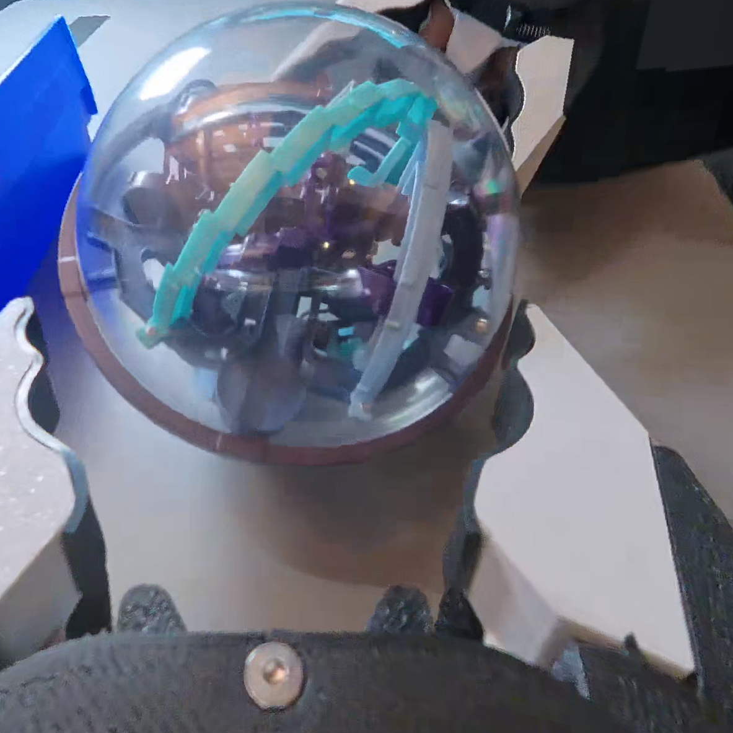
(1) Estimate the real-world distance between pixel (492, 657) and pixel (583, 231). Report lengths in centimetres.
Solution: 31.1
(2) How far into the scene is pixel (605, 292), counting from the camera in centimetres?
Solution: 29.4
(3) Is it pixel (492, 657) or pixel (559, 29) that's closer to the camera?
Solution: pixel (492, 657)
